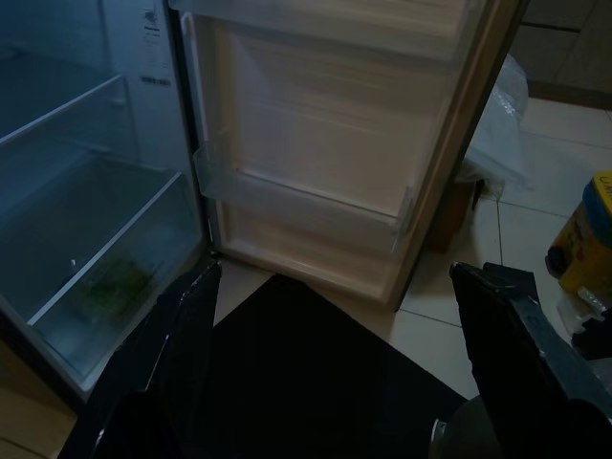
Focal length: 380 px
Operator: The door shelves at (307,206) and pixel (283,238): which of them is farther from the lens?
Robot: pixel (283,238)
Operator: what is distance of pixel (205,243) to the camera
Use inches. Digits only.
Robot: 41
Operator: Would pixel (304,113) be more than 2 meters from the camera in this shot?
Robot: No.
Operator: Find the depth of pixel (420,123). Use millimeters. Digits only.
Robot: 622
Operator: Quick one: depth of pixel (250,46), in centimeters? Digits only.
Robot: 64
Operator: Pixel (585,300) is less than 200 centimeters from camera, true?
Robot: Yes.
